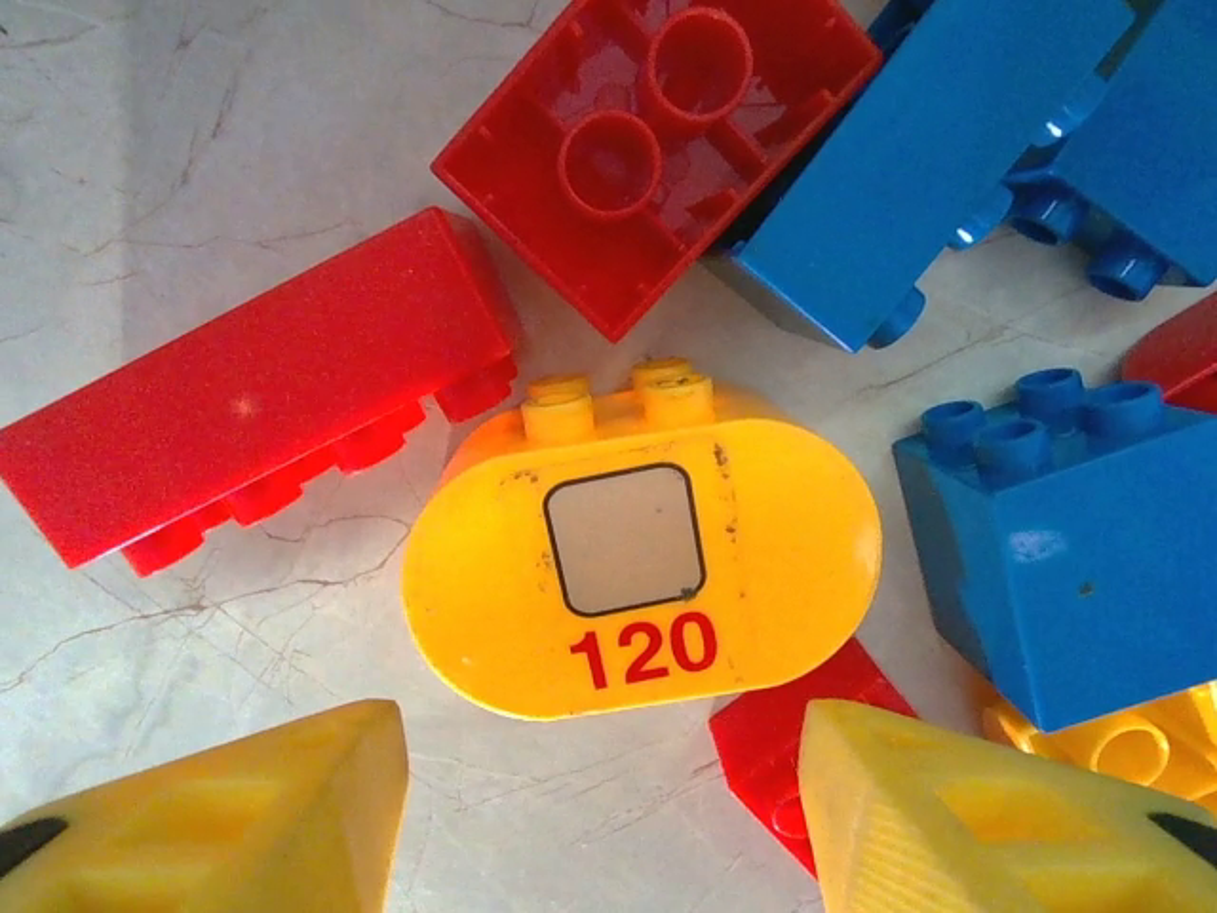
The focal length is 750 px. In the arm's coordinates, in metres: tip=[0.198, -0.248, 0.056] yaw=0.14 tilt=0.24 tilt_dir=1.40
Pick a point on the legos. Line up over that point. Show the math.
Legos: pixel (647, 552)
Where the gripper would land: (598, 704)
Gap right in the image: about 0.007 m
Gap up in the image: about 0.021 m
Image right, in the arm's axes = (cos(yaw), sin(yaw)) = (cos(0.14), sin(0.14)) = (0.990, 0.140)
Image up, in the arm's axes = (-sin(yaw), cos(yaw)) = (-0.140, 0.990)
Move = gap right * image right + gap up * image up = 0.007 * (0.990, 0.140) + 0.021 * (-0.140, 0.990) = (0.004, 0.022) m
Target = tip + move = (0.198, -0.248) + (0.004, 0.022) = (0.202, -0.226) m
Distance to move = sqrt(0.004^2 + 0.022^2) = 0.022 m
Lined up before moving (within 0.02 m)? 0.022 >= 0.02, so no
